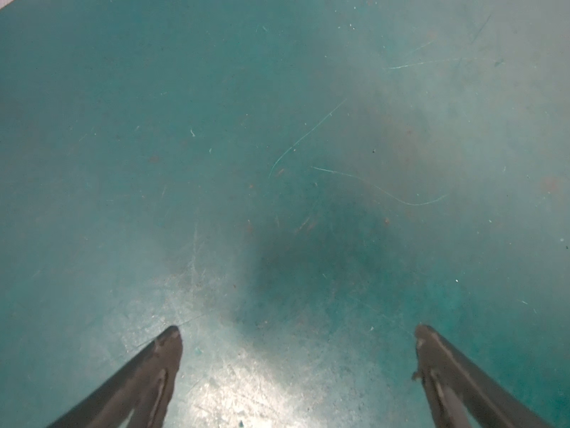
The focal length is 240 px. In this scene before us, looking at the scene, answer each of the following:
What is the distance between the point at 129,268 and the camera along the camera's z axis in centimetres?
16.1

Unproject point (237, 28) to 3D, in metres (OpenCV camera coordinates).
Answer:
(-0.039, -0.142, 0.196)

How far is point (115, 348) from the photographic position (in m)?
0.154

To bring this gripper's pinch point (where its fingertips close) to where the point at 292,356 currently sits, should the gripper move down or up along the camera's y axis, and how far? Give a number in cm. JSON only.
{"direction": "down", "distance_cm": 3.8}

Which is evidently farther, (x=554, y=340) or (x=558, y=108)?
(x=558, y=108)

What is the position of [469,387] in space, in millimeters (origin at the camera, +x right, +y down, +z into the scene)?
(53, 47, 67)

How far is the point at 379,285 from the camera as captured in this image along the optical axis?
0.549 feet

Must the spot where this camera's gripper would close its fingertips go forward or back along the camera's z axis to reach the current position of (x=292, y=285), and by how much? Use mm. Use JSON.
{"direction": "forward", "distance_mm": 70}

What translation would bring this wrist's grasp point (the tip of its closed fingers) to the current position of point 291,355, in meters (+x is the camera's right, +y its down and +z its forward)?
(0.000, 0.037, 0.062)

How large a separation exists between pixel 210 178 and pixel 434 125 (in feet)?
0.604

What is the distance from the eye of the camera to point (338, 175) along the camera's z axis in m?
0.179

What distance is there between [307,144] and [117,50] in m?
0.159

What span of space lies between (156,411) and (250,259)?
0.090m

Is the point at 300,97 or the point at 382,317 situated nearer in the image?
the point at 382,317

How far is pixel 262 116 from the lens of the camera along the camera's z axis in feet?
0.603

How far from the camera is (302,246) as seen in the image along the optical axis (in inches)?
6.66

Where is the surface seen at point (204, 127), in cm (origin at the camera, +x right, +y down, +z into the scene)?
(-5.9, -6.0, 18.0)

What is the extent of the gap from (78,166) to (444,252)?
10.48 inches

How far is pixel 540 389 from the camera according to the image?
16.1 cm

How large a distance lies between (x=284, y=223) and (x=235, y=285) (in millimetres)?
50

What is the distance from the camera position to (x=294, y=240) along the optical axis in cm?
17.0

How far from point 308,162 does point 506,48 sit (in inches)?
8.68

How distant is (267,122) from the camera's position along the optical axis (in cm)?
18.3

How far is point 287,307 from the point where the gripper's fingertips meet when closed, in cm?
6.8
